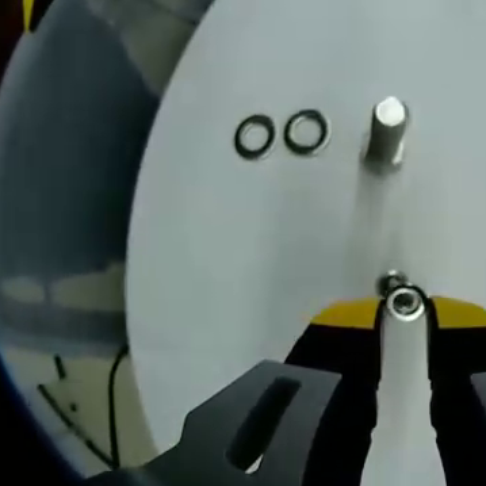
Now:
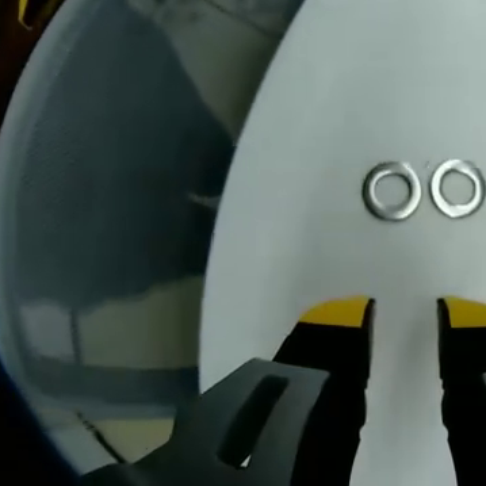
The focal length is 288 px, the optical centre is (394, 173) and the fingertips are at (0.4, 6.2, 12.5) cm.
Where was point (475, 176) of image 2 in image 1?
[322, 121]
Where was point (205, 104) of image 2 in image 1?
[145, 87]
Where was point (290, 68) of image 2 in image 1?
[200, 49]
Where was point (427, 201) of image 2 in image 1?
[282, 141]
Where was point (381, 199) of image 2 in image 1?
[249, 142]
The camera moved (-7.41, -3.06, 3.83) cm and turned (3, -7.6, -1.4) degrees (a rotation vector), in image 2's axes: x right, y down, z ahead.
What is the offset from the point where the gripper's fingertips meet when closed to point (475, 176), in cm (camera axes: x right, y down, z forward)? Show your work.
Same point in image 1: (322, 121)
Lens distortion: small
Without the rotation = (322, 121) rotated by (-3, 7.6, 1.4) degrees = (363, 136)
Disparity in x = 363 - 475 = -112 px
Pixels from centre = 363 - 394 = -31 px
Depth = (focal length * move right - pixels from centre * move ahead) / disparity = (288 * (-7.41) - (-31) * 3.83) / (-112) = (-2134.08 - (-118.73)) / (-112) = -2015.35 / (-112) = 18.0 cm
Right of the camera ≈ 5.2 cm
Down from the camera ≈ 0.2 cm
From the fingertips = (right, down, depth) - fingertips = (5.2, 0.2, 18.0) - (0.4, 6.2, 12.5) = (4.8, -6.0, 5.5) cm
Is that point where the fingertips would close? no
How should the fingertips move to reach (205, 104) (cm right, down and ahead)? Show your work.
Same point in image 1: (145, 87)
Lens distortion: too large to triangulate
Estimated depth ≈ 20.2 cm
Right of the camera ≈ -16.2 cm
Down from the camera ≈ -5.9 cm
From the fingertips = (right, down, depth) - fingertips = (-16.2, -5.9, 20.2) - (0.4, 6.2, 12.5) = (-16.6, -12.1, 7.7) cm
Is that point where the fingertips would close? no
